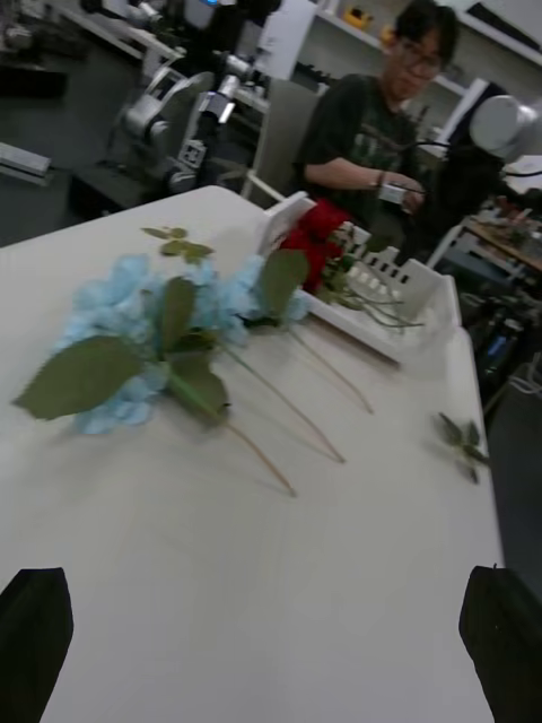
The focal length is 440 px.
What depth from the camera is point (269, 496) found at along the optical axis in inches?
17.34

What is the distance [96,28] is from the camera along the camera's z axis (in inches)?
188.85

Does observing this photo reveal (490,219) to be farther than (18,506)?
Yes

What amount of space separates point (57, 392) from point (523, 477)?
2.264m

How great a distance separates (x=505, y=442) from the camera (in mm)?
2261

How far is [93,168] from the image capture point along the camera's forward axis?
2244 millimetres

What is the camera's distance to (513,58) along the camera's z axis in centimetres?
430.5

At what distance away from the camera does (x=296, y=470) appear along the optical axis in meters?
0.483

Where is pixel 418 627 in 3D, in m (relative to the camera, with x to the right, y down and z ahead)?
(0.136, 0.242, 0.399)

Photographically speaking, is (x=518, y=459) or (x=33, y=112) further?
(x=33, y=112)

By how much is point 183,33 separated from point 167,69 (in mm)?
161

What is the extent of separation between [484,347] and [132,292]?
3.623ft

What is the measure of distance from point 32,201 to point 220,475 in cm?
218.5

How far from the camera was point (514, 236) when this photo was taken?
113.55 inches

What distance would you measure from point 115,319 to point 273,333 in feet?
1.069

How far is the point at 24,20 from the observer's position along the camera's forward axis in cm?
349.4

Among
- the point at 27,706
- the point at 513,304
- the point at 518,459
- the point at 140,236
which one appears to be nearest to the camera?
the point at 27,706

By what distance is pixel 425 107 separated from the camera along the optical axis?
4.531 m

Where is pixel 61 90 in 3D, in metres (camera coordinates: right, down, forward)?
(-1.583, -2.076, 3.351)

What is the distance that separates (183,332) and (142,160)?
195.8 cm

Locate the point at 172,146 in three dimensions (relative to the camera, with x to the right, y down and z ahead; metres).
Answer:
(-0.455, -1.019, 2.080)

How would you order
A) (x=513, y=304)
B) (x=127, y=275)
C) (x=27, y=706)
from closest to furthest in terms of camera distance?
(x=27, y=706) → (x=127, y=275) → (x=513, y=304)

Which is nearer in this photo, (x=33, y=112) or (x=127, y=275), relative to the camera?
(x=127, y=275)
